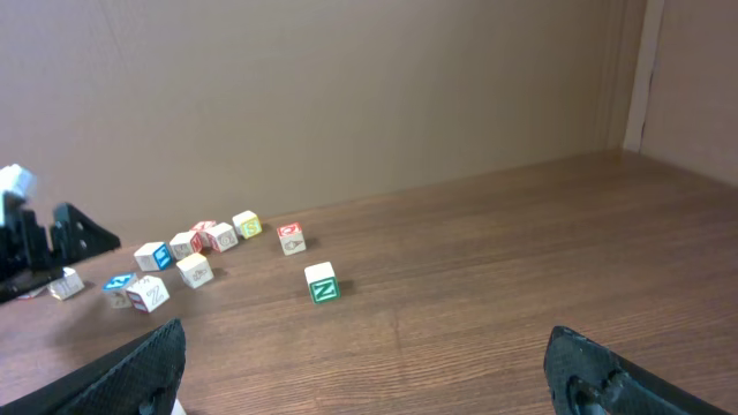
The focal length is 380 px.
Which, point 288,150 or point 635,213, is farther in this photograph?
point 288,150

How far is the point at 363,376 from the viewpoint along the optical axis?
311 millimetres

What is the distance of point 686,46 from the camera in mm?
529

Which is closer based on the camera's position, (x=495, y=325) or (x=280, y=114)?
(x=495, y=325)

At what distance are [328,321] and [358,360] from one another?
6.3 centimetres

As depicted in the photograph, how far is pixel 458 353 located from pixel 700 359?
0.577 ft

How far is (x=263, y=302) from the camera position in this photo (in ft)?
1.393

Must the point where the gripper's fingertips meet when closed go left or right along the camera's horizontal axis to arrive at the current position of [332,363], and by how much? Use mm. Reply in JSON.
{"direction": "left", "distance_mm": 28}

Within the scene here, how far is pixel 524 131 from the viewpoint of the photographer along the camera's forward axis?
630 mm

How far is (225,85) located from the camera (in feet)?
1.774

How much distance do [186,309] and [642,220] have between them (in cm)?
55.5

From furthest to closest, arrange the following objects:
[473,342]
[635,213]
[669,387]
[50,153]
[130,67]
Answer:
[50,153], [130,67], [635,213], [473,342], [669,387]

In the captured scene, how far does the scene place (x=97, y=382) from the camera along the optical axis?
6.5 centimetres

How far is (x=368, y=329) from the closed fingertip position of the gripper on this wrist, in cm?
27.8

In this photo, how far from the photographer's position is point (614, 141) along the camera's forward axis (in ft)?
2.163

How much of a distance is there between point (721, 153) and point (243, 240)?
2.258 ft

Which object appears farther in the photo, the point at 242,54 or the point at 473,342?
the point at 242,54

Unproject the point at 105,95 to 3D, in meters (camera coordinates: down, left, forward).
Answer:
(-0.159, 0.368, 0.525)

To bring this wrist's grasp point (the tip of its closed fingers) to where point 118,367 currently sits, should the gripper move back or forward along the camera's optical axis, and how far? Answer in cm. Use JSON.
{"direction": "back", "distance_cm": 2.5}

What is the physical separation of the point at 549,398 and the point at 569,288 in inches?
5.18

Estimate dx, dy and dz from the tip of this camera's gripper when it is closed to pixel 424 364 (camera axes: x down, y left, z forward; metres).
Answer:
(0.097, -0.050, 0.217)

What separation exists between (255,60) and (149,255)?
0.312 meters

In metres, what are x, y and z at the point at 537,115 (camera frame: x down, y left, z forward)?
(-0.152, -0.288, 0.621)

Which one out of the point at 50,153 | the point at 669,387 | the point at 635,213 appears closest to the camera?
the point at 669,387

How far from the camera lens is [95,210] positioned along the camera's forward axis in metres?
0.594

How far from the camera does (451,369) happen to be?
303 mm

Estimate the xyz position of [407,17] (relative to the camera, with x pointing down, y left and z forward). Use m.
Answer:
(-0.270, -0.061, 0.532)
